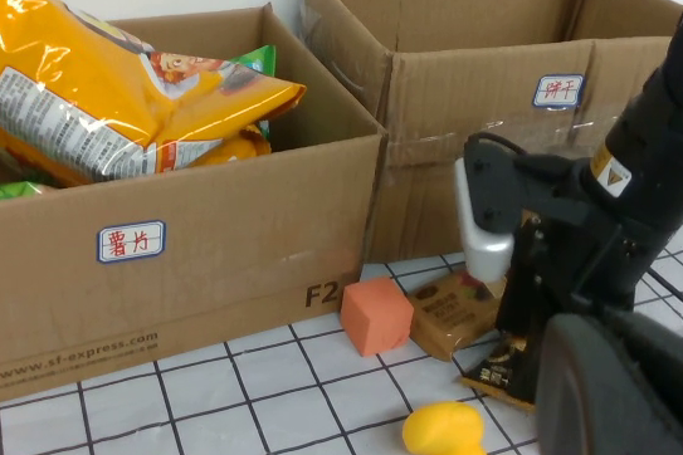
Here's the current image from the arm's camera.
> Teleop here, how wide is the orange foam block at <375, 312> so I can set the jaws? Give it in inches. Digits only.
2.0
